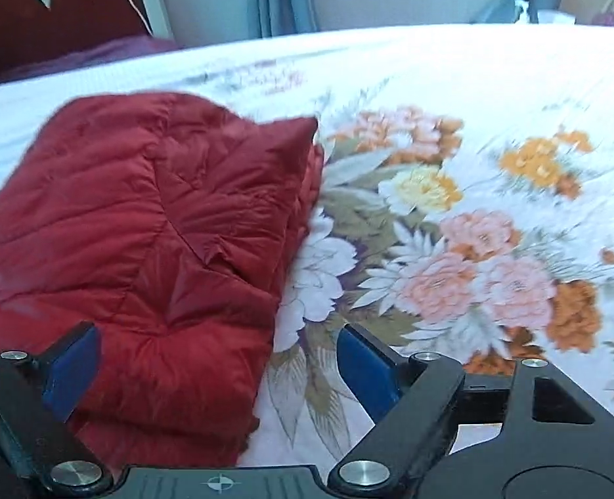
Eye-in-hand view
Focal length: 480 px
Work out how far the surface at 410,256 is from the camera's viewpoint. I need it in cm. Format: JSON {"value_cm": 32.9}
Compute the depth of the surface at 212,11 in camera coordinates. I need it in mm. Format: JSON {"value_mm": 1382}
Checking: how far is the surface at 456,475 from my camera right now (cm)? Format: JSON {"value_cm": 6.2}
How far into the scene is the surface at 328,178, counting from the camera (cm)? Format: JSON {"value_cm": 39.6}
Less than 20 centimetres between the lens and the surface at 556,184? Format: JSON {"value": false}
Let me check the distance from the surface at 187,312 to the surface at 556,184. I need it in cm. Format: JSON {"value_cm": 30.5}
